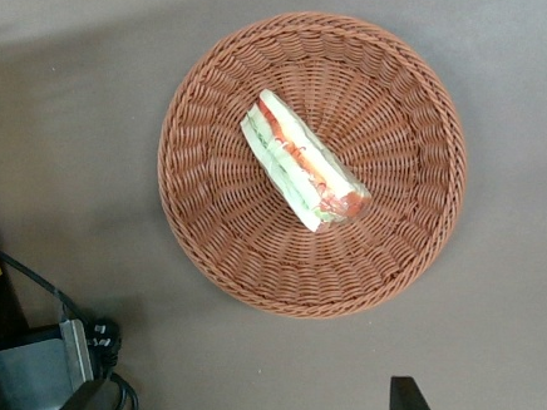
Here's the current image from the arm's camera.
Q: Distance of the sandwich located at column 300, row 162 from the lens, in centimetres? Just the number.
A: 44.2
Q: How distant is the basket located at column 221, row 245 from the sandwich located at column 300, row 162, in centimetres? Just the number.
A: 13.1
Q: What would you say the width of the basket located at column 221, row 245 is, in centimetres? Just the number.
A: 29.5
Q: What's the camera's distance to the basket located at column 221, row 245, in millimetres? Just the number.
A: 501
